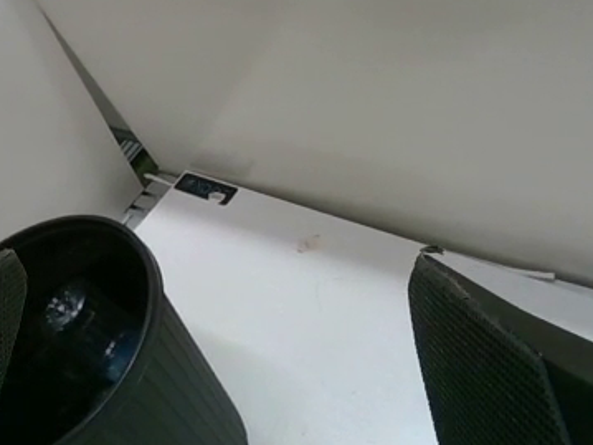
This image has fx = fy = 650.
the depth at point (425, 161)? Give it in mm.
664 millimetres
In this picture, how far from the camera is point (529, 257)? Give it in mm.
706 millimetres
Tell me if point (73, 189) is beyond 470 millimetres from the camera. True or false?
True
